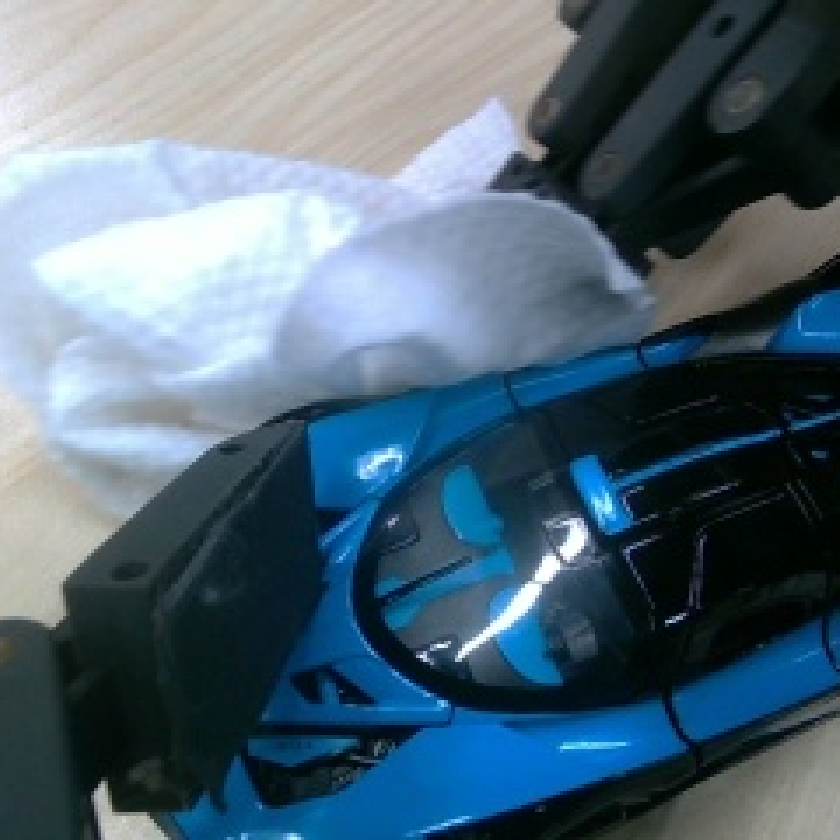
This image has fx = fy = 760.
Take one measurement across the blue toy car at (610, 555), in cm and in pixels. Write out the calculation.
True size ≈ 6.1 cm
Endpoints: (557, 368), (677, 788)
Size in pixels = sqrt((677 - 557)^2 + (788 - 368)^2) = 437 px
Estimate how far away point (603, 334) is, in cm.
12.1
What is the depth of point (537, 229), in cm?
9.4
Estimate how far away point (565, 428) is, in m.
0.11
